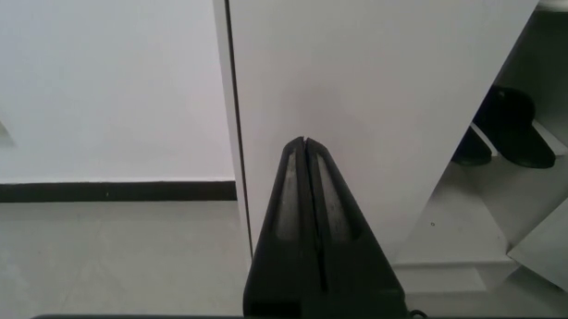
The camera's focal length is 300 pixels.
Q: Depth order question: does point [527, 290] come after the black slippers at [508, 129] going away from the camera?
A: Yep
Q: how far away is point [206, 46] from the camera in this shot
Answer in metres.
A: 0.562 m
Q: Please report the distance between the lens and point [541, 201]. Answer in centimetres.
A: 53.4 cm
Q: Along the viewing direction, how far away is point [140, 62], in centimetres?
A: 58.1 cm
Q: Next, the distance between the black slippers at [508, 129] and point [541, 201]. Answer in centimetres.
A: 14.9 cm
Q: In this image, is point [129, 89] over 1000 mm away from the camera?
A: Nope
